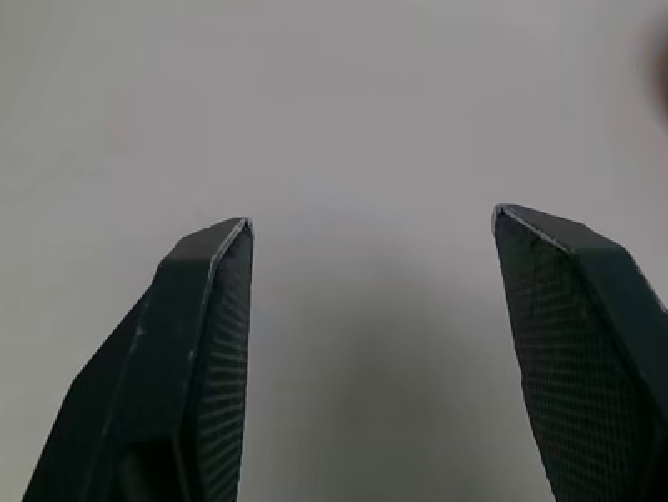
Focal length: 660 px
* **depth reading for the spot at (562, 299):** 8 centimetres.
* **est. distance the spot at (242, 271) to the spot at (602, 251):** 5 centimetres.
* **camera range to the spot at (242, 271):** 9 centimetres.
* **est. distance the spot at (194, 384) to the spot at (602, 257):** 5 centimetres.
